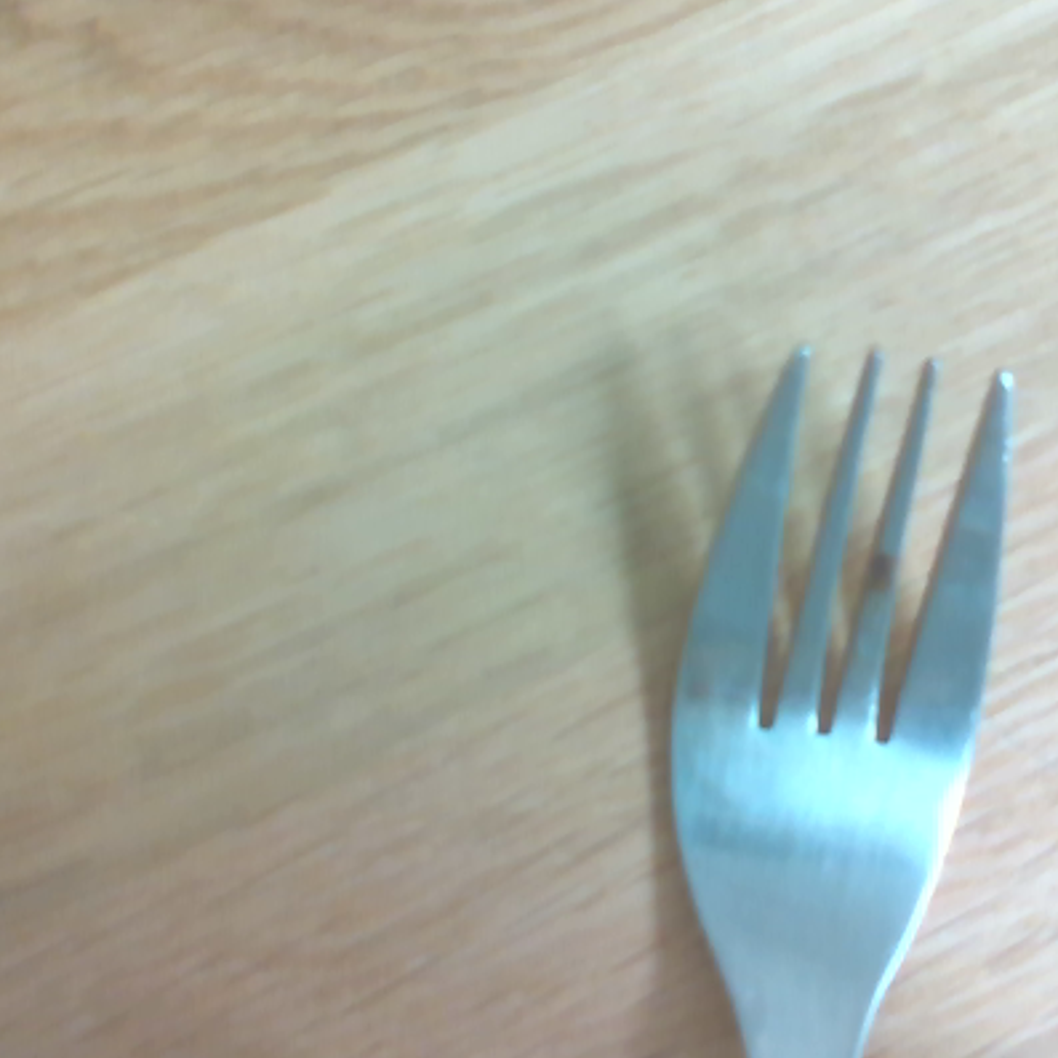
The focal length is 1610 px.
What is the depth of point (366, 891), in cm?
14.8
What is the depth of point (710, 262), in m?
0.156
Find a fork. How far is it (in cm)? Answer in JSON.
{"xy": [814, 816], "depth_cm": 14.7}
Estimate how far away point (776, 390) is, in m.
0.152
